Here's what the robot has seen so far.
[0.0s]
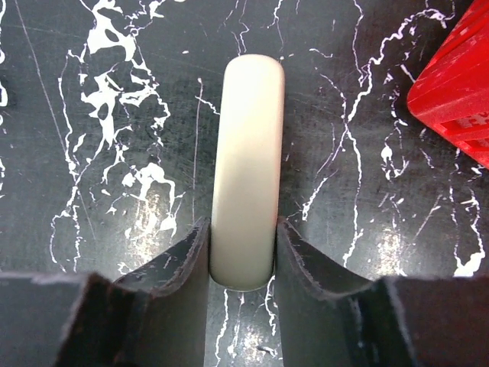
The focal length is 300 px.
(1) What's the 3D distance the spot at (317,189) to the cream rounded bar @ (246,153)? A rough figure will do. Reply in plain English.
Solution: Straight-line distance, the spot at (317,189) to the cream rounded bar @ (246,153): 0.06 m.
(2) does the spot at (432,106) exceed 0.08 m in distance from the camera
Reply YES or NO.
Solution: YES.
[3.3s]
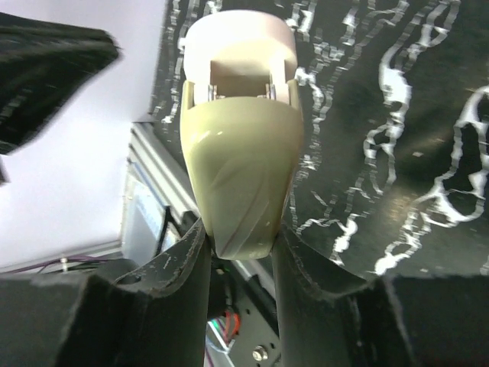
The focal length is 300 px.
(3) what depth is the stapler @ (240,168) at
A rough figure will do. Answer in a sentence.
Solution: The camera is separated from the stapler @ (240,168) by 0.07 m.
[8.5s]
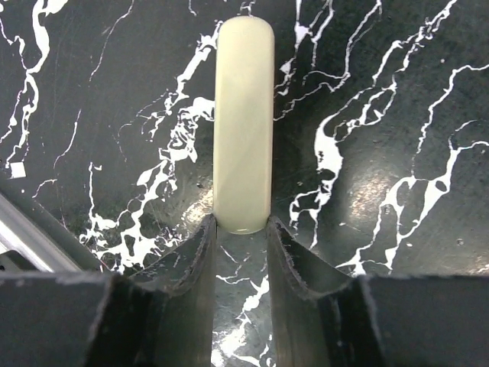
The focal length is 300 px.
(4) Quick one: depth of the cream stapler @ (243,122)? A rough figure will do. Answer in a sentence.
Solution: Seen from the camera, the cream stapler @ (243,122) lies at a depth of 0.14 m.
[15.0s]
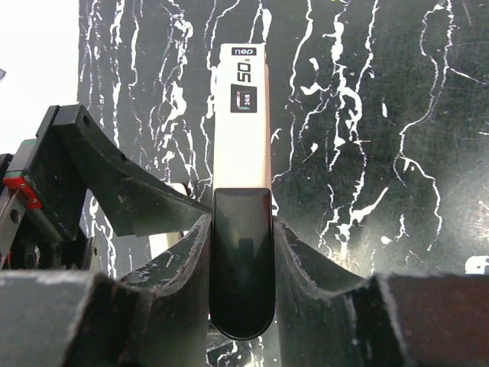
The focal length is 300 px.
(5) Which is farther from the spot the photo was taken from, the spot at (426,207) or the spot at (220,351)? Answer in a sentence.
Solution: Checking the spot at (426,207) against the spot at (220,351), the farther from the camera turns out to be the spot at (220,351).
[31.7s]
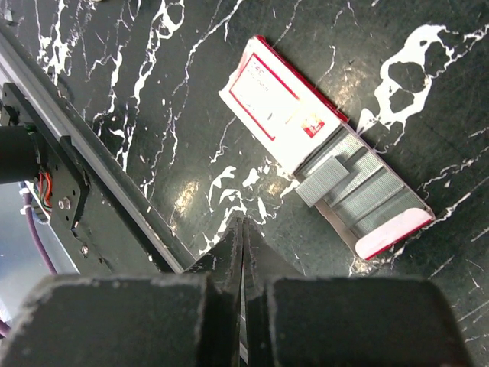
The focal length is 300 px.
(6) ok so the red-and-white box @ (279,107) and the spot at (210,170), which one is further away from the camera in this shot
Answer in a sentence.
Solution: Of the red-and-white box @ (279,107) and the spot at (210,170), the camera is farther from the spot at (210,170).
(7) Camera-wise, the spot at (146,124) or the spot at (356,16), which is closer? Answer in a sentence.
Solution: The nearer to the camera, of the spot at (146,124) and the spot at (356,16), is the spot at (356,16).
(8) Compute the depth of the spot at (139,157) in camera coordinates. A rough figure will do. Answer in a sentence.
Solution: In camera coordinates, the spot at (139,157) has a depth of 0.25 m.
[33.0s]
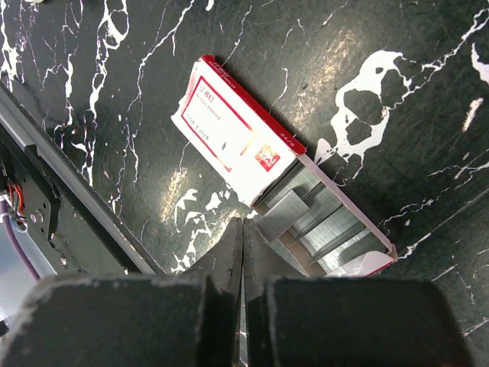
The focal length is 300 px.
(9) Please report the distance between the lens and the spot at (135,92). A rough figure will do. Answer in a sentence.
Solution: Relative to the camera, the spot at (135,92) sits at a depth of 0.19 m.
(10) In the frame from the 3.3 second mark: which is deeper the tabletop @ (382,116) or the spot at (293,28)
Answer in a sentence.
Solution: Depth comparison of the tabletop @ (382,116) and the spot at (293,28): the farther is the spot at (293,28).
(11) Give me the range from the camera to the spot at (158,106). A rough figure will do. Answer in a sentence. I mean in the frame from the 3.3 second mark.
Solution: The estimated depth of the spot at (158,106) from the camera is 0.42 m.
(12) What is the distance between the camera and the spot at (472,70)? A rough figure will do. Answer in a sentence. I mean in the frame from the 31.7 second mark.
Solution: Seen from the camera, the spot at (472,70) lies at a depth of 0.12 m.
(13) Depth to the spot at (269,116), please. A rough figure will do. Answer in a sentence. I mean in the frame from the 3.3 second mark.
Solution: The depth of the spot at (269,116) is 0.07 m.
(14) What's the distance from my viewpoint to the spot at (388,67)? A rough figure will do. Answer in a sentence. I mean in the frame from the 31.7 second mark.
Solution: The scene depth at the spot at (388,67) is 0.13 m.
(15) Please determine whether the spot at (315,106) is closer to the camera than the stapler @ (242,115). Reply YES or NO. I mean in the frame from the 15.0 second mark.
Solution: NO.
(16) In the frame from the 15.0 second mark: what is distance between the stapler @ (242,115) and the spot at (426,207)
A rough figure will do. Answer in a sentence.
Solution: Going straight from the stapler @ (242,115) to the spot at (426,207) covers 0.15 m.
